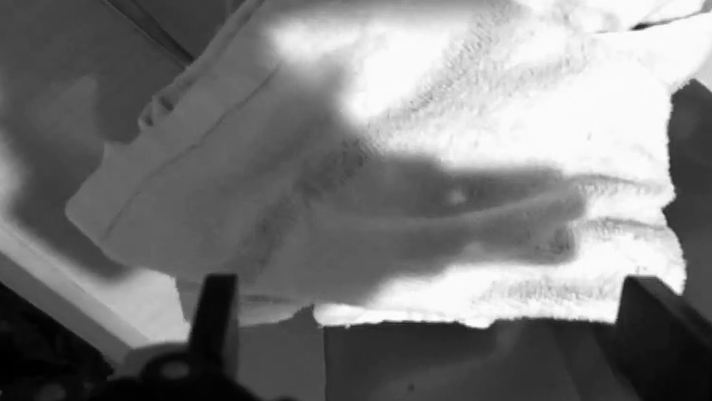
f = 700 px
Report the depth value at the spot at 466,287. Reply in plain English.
The camera sees the spot at 466,287 at a depth of 0.24 meters.
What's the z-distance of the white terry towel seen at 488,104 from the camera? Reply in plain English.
Relative to the camera, the white terry towel seen at 488,104 sits at a depth of 0.24 meters.
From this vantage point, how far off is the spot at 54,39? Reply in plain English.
The spot at 54,39 lies at roughly 0.32 meters from the camera.
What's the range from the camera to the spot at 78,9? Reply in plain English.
The spot at 78,9 has a depth from the camera of 0.32 meters.
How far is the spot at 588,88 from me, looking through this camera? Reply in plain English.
The camera depth at the spot at 588,88 is 0.24 meters.
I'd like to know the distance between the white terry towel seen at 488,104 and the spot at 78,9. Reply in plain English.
The segment joining the white terry towel seen at 488,104 and the spot at 78,9 has a length of 0.20 meters.
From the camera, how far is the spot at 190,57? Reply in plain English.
The camera is separated from the spot at 190,57 by 0.34 meters.
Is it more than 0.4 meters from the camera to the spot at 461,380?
No.
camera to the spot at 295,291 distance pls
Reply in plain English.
In camera coordinates, the spot at 295,291 has a depth of 0.24 meters.
